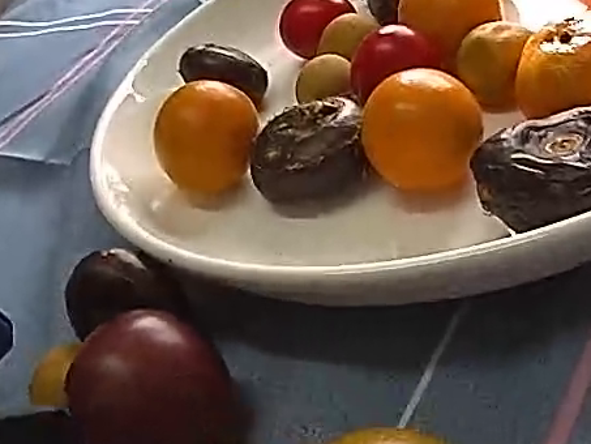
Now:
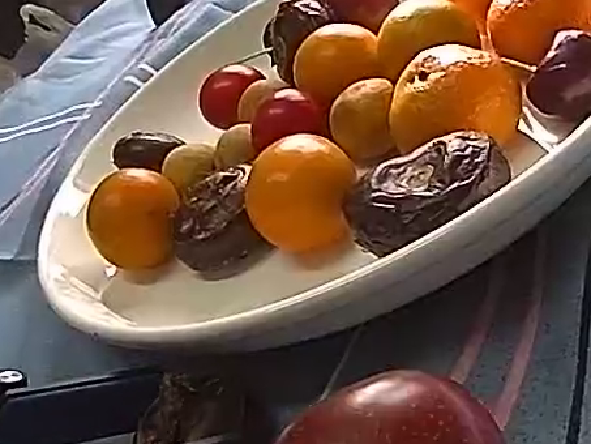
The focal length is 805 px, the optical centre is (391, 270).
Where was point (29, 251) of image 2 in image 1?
[63, 154]
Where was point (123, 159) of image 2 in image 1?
[192, 70]
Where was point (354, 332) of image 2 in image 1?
[462, 303]
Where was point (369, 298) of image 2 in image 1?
[498, 270]
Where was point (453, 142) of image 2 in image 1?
out of view
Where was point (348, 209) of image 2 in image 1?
[481, 166]
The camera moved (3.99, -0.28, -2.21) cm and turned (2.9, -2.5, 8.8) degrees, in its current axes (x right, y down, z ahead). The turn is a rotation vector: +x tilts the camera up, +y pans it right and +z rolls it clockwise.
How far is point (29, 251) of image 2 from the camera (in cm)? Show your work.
In image 1: (63, 154)
Lens distortion: too large to triangulate
Depth ≈ 36.8 cm
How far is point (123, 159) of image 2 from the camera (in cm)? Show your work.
In image 1: (192, 70)
Lens distortion: too large to triangulate
Depth ≈ 33.1 cm
